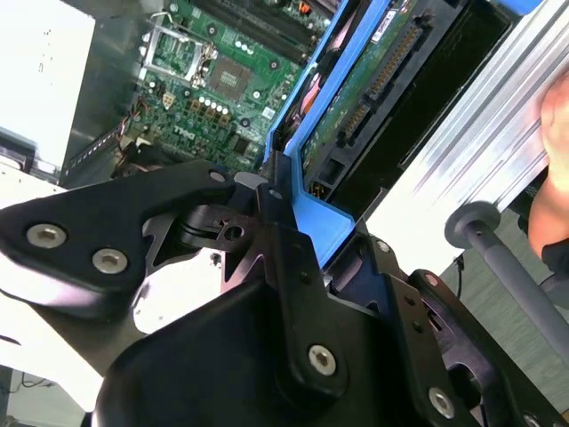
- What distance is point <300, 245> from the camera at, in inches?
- approximately 3.7 inches
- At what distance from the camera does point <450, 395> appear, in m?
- approximately 0.071 metres
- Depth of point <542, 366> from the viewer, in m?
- approximately 2.090 metres
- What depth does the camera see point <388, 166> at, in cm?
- approximately 13.0 centimetres
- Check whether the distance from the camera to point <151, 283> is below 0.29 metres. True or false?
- false
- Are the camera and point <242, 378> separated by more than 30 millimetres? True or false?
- true
